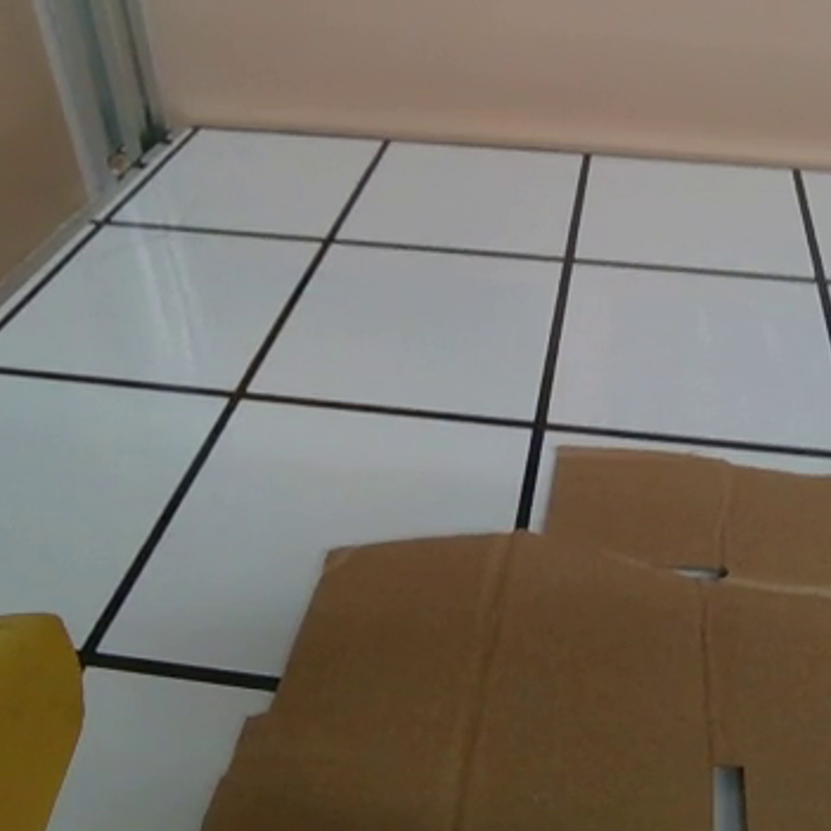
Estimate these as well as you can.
The axial distance from the jaws to the cardboard near (507, 706) is 8cm.
As shown by the wrist cam, the gripper reaches the cardboard near (507, 706) in aim by moving down.
